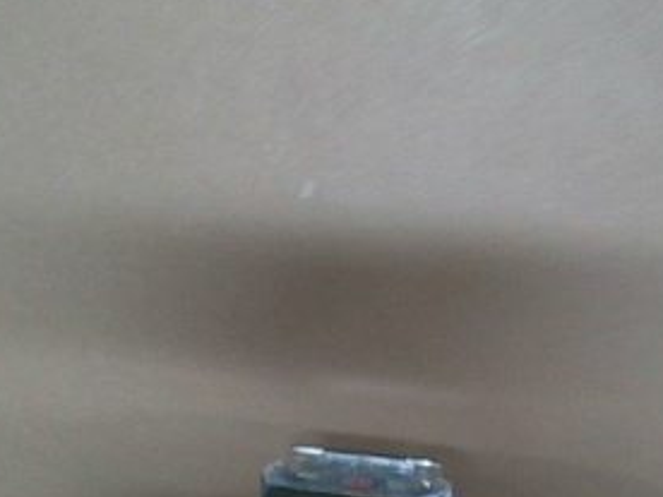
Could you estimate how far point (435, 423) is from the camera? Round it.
0.22 m
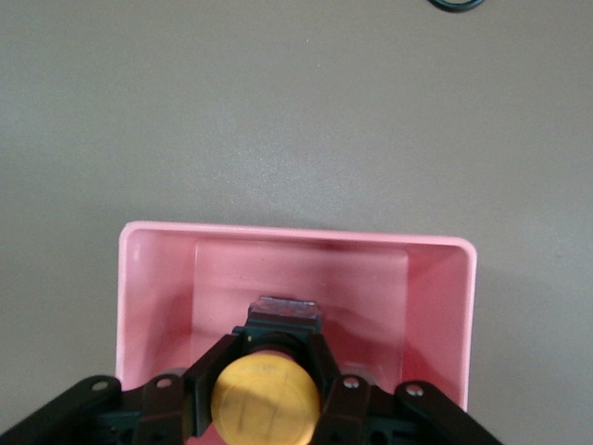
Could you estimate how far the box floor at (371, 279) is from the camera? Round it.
0.21 m
